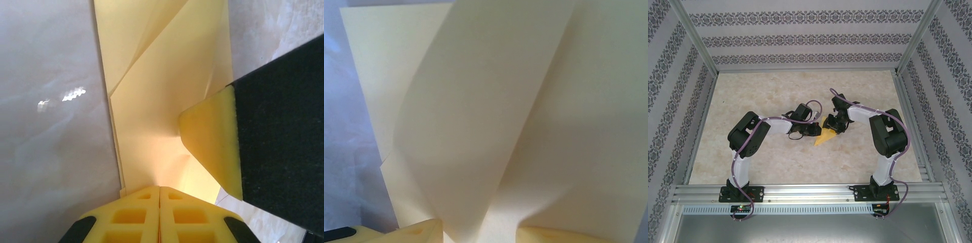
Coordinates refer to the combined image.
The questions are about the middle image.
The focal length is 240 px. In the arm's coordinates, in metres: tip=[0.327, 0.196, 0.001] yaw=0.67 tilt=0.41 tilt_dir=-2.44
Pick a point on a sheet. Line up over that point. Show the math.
Sheet: at (594, 113)
Spot straight below the gripper: (486, 230)
Error right in the picture ≈ 0.029 m
Error up in the picture ≈ 0.054 m
Picture right, in the arm's axes = (cos(yaw), sin(yaw)) = (cos(0.67), sin(0.67)) = (0.784, 0.621)
Picture up, in the arm's axes = (-sin(yaw), cos(yaw)) = (-0.621, 0.784)
Move = error right · picture right + error up · picture up = 0.029 · (0.784, 0.621) + 0.054 · (-0.621, 0.784) = (-0.011, 0.060) m
Goal = tip + move = (0.327, 0.196) + (-0.011, 0.060) = (0.316, 0.256) m
Distance to move = √((-0.011)² + 0.060²) = 0.061 m
Lined up to begin with (within 0.02 m)? 0.061 ≥ 0.02, so no
